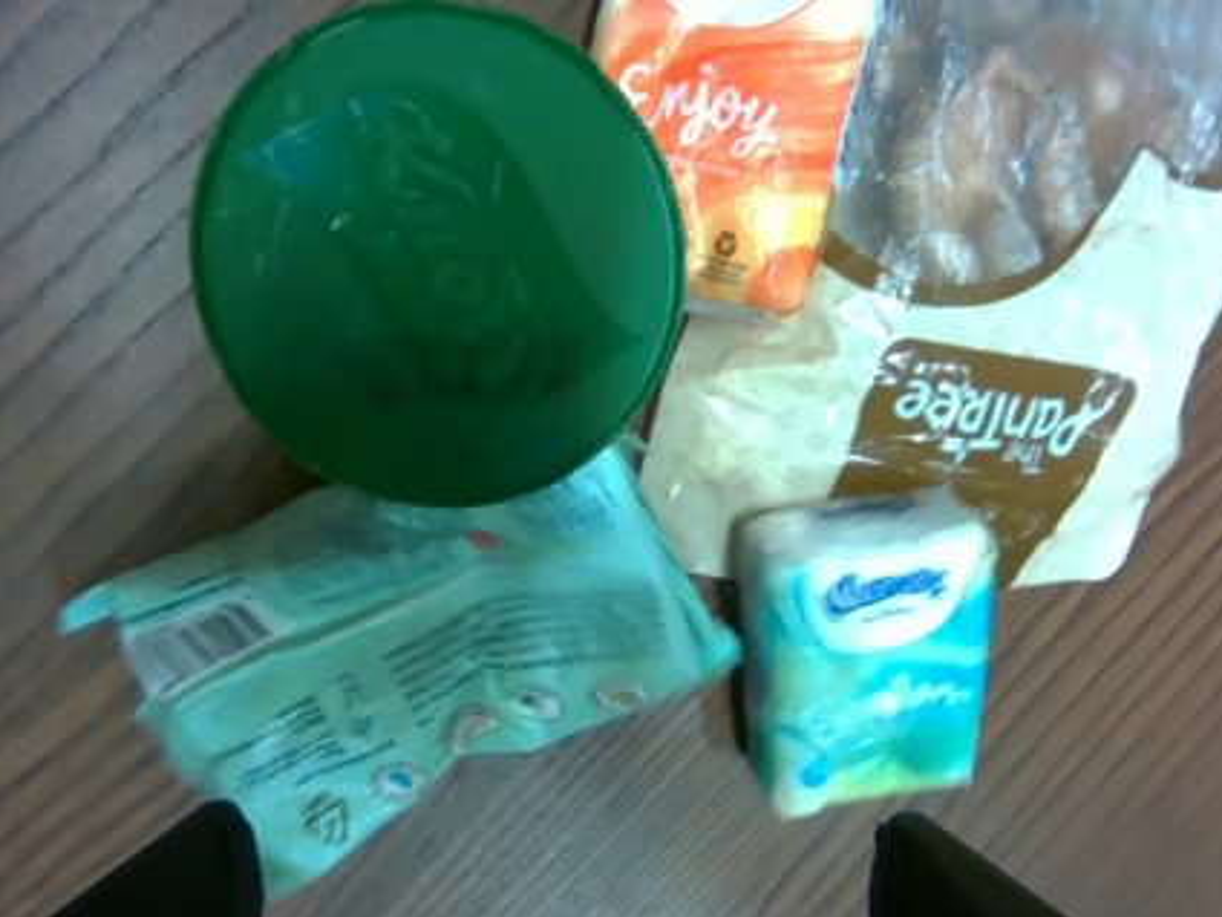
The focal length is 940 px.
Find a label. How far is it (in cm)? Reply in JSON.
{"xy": [989, 422], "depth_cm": 21.6}
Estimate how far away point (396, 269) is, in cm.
12.0
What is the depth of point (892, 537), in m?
0.20
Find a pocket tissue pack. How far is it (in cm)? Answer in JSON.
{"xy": [863, 572], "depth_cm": 20.1}
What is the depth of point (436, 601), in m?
0.19
